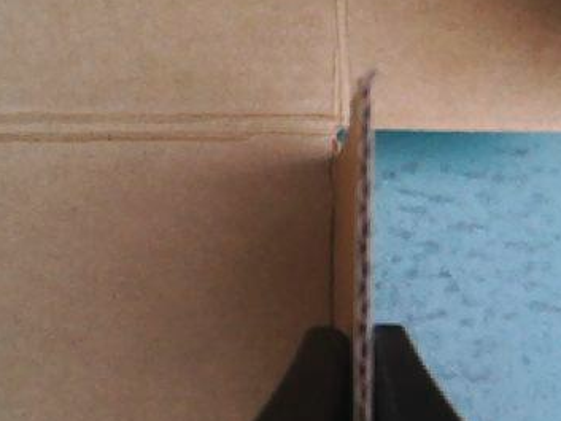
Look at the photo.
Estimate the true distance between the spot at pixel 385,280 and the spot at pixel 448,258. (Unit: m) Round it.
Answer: 0.02 meters
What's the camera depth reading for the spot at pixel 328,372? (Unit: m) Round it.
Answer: 0.10 meters
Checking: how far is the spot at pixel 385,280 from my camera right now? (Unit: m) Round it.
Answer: 0.23 meters
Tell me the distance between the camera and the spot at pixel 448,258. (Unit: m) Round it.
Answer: 0.24 meters
